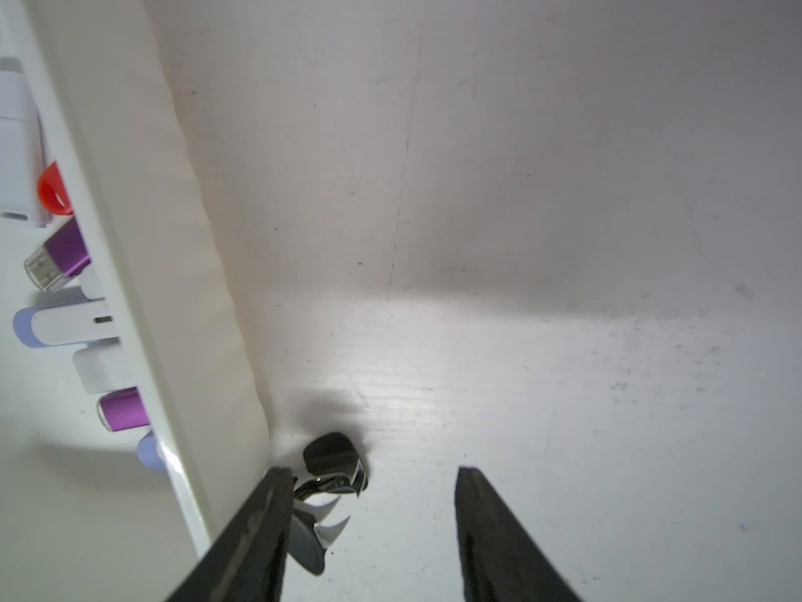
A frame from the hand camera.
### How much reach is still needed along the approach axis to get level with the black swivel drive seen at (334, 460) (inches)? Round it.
2 inches

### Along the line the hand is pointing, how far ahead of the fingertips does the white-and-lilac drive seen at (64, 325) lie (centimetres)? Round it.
7 centimetres

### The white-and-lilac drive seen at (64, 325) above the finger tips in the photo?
Yes

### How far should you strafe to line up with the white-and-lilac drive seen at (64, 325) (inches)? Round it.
Left: 5 inches

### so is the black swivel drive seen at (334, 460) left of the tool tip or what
Yes

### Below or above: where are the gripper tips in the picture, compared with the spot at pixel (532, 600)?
Above

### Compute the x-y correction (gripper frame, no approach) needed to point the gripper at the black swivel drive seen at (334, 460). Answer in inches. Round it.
Left: 1 inch, down: 2 inches

